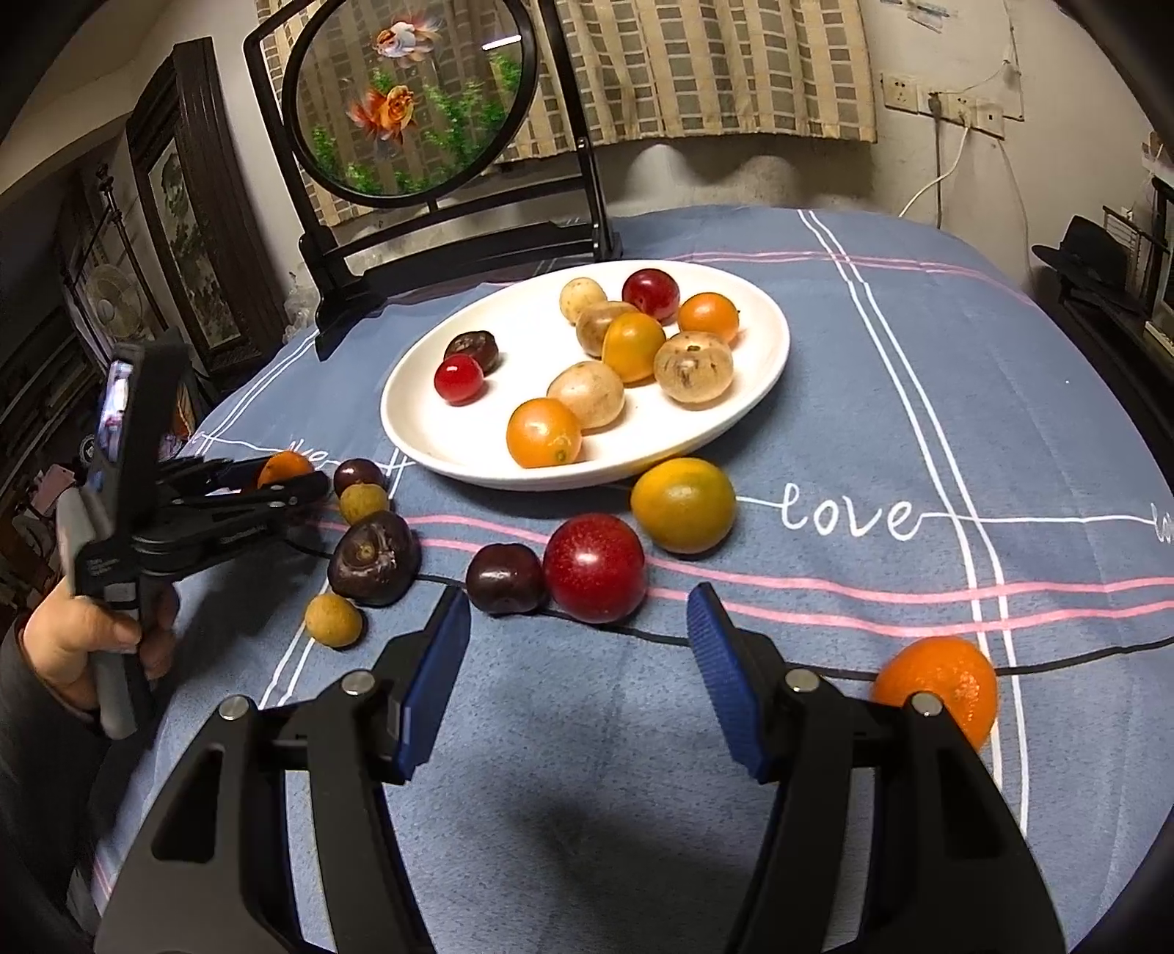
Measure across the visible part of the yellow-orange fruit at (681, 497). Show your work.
Physical span: about 3.9 cm
Endpoints: (661, 462), (710, 548)
Span in pixels = sqrt((710 - 661)^2 + (548 - 462)^2) = 99 px
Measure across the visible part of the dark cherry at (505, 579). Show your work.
Physical span: about 2.9 cm
Endpoints: (502, 544), (509, 615)
Span in pixels = sqrt((509 - 502)^2 + (615 - 544)^2) = 71 px
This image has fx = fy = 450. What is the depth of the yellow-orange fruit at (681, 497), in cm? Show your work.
Distance = focal length * physical span / span in pixels = 450 * 3.9 / 99 = 17.7 cm
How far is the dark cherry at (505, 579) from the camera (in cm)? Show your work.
Distance = focal length * physical span / span in pixels = 450 * 2.9 / 71 = 18.4 cm
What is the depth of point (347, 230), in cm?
110.9
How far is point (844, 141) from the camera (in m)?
0.644
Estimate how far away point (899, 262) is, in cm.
30.0
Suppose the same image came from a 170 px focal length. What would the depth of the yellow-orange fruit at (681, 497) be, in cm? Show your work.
Distance = focal length * physical span / span in pixels = 170 * 3.9 / 99 = 6.7 cm
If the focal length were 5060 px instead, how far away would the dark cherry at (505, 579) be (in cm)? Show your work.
Distance = focal length * physical span / span in pixels = 5060 * 2.9 / 71 = 206.7 cm
